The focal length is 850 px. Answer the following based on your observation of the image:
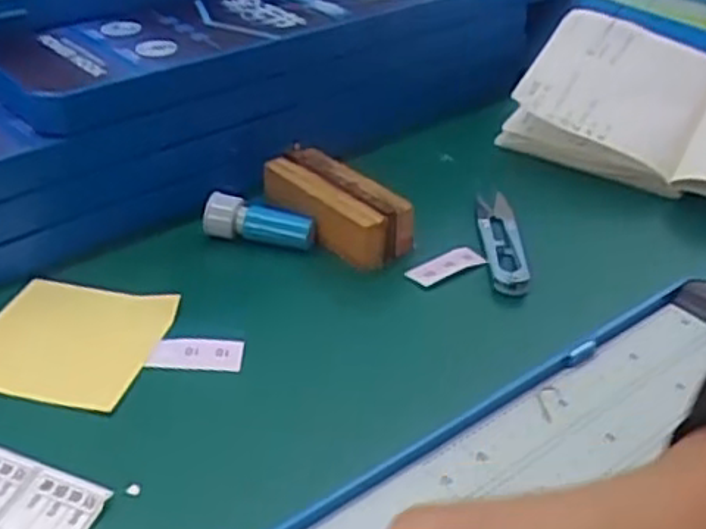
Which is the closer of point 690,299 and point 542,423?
point 542,423

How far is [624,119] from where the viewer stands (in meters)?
0.556

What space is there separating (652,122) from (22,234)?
15.59 inches

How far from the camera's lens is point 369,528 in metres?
0.316

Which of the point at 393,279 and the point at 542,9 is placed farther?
the point at 542,9

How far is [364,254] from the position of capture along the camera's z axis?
46.6cm

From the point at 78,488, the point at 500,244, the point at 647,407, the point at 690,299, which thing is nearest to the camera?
the point at 78,488

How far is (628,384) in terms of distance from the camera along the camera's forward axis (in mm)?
387

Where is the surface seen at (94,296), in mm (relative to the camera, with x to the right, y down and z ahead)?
(-132, 16, 439)

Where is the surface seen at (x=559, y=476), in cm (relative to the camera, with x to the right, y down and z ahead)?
(8.4, 8.6, 34.5)

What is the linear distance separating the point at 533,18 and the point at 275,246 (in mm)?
302

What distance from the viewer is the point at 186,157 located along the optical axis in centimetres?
50.1

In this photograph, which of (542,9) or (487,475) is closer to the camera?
(487,475)

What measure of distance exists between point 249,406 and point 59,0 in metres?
0.265

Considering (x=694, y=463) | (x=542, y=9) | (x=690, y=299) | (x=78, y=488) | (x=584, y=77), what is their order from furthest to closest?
(x=542, y=9), (x=584, y=77), (x=690, y=299), (x=78, y=488), (x=694, y=463)

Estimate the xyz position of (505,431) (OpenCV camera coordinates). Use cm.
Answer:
(6.4, 7.0, 35.7)

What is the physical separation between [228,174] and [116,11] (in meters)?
0.117

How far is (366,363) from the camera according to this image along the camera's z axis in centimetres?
50.6

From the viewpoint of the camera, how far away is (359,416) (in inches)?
20.83

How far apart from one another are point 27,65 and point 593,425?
35.2cm

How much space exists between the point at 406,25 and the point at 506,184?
0.130 m

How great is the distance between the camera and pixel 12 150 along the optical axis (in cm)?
42.0

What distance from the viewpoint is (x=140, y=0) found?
51.5 centimetres
